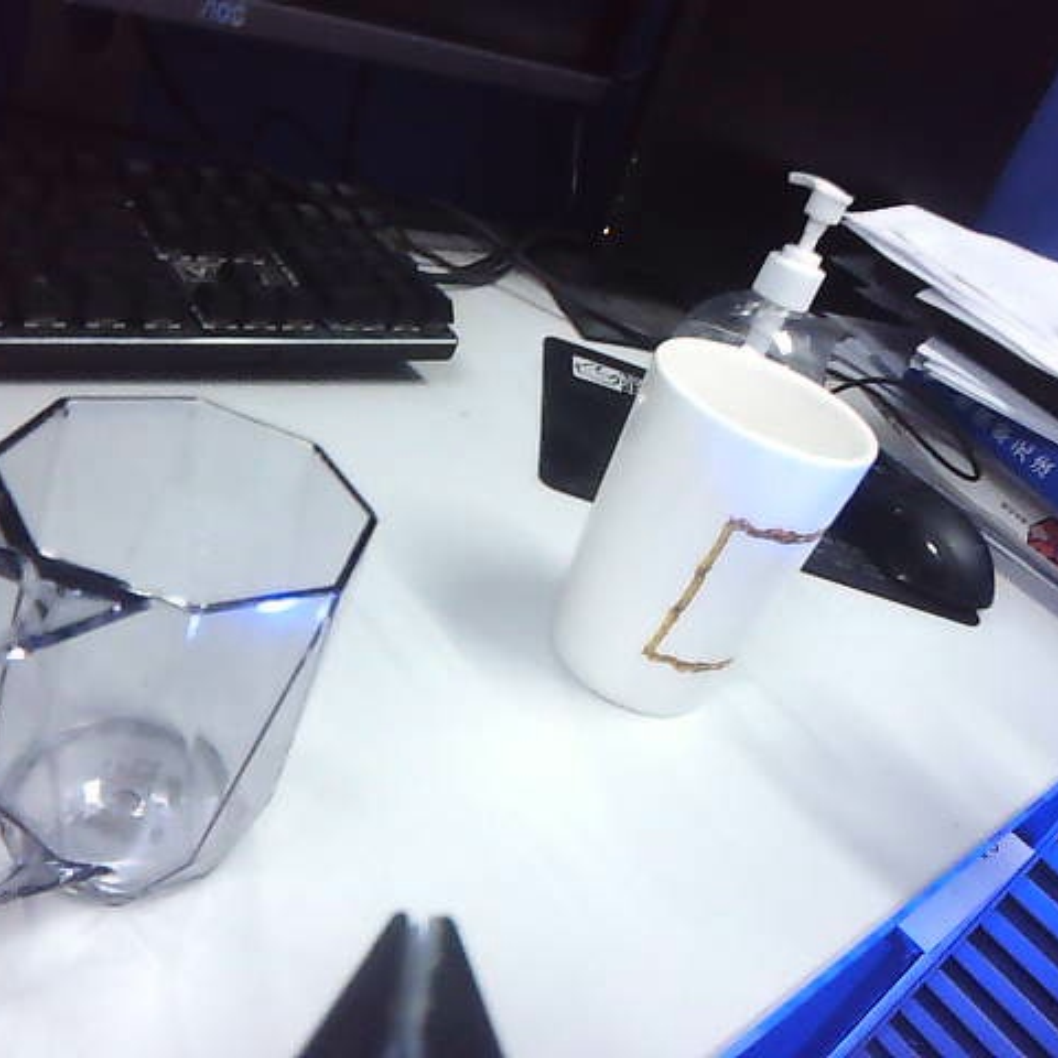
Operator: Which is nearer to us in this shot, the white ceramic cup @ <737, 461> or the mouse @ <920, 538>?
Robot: The white ceramic cup
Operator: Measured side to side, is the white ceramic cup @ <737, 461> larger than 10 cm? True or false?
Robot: False
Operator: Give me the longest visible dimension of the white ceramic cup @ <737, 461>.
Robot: 14.0 cm
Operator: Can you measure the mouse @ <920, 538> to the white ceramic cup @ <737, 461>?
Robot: 27.1 cm
